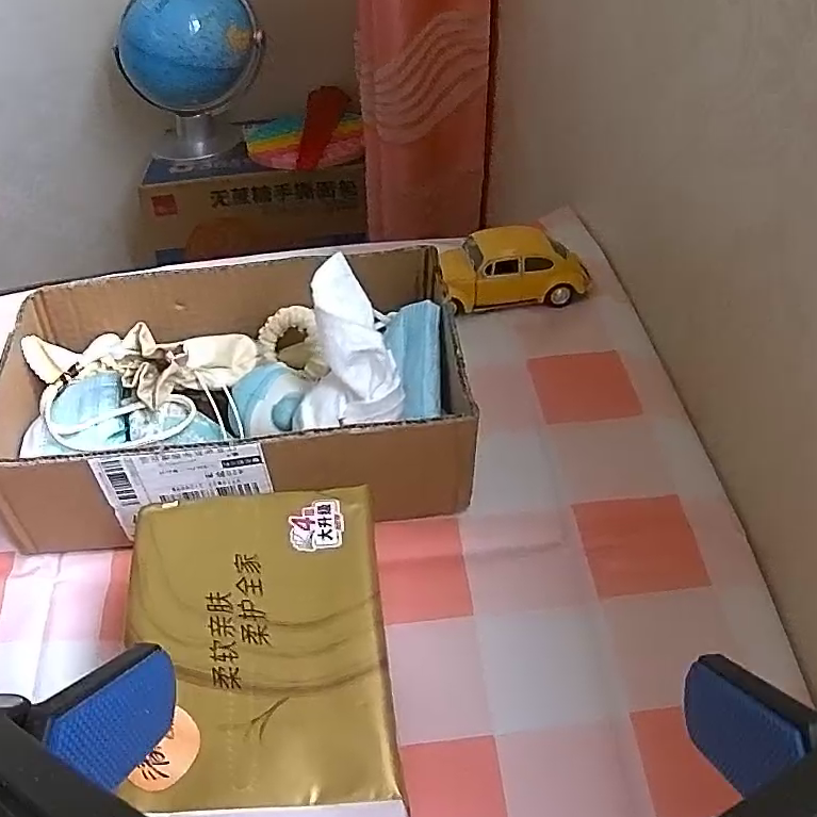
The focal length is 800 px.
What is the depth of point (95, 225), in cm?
128.6
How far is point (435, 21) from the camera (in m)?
0.76
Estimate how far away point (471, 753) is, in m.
0.29
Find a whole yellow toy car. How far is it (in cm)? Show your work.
Location: (516, 263)
Edges: (513, 226), (517, 304)
Size in the image = √((517 − 513)² + (304 − 226)²) = 78 px
Physical size ≈ 5.0 cm
Depth = focal length × physical size ÷ size in the image = 800 × 5.0 ÷ 78 = 51.3 cm
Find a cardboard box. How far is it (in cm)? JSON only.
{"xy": [415, 466], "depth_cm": 34.3}
